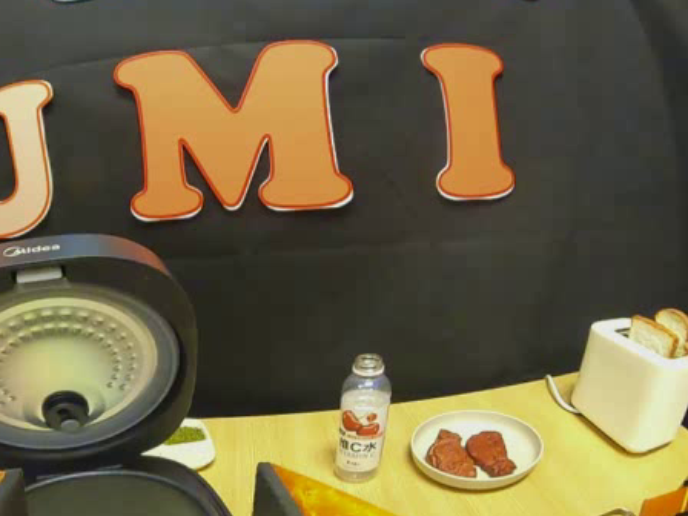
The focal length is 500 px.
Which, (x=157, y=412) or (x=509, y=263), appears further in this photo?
(x=509, y=263)

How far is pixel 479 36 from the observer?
73.9cm

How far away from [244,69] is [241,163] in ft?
0.559

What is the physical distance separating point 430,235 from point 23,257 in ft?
2.147

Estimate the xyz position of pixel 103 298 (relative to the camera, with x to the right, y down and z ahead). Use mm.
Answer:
(-166, 33, 309)

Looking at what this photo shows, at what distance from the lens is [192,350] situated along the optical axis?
37.4cm

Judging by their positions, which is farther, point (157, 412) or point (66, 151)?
point (66, 151)

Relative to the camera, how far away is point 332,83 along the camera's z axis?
0.730 meters

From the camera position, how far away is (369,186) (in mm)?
781

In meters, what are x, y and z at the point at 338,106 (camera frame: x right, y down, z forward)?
(0.007, -0.262, 0.742)

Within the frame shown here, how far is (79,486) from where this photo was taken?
356 millimetres

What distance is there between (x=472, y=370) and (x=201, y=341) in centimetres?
50.8

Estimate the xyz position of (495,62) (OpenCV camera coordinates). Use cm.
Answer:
(28.8, -35.1, 74.1)

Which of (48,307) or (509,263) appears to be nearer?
(48,307)

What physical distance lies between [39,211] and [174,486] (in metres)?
0.607

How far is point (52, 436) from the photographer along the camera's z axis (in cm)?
35.1

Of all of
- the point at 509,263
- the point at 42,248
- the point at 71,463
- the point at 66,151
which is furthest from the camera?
the point at 509,263

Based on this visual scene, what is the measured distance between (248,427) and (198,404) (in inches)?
5.16

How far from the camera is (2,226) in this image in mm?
712

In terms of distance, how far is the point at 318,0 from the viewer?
2.300 feet

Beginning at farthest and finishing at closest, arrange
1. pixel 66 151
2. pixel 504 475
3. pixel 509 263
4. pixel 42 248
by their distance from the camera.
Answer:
pixel 509 263
pixel 66 151
pixel 504 475
pixel 42 248

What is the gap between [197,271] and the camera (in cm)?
77.6

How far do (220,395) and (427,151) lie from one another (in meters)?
0.600
